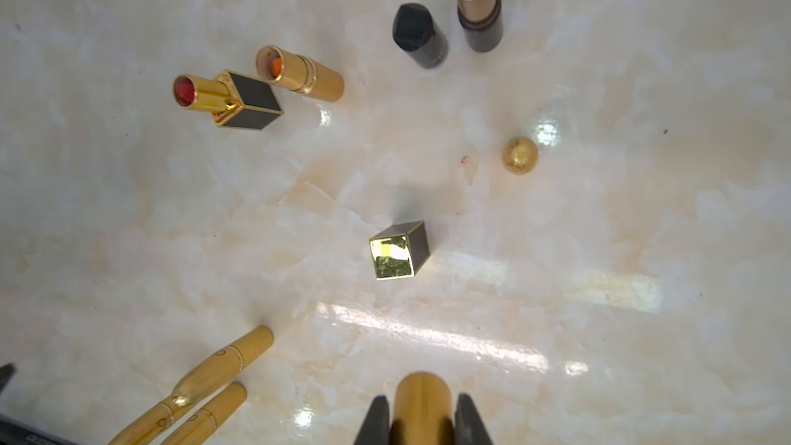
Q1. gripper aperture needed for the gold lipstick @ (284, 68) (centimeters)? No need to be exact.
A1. That'd be about 2 cm.

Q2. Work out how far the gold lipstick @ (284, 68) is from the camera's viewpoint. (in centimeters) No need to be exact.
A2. It's roughly 16 cm from the lens.

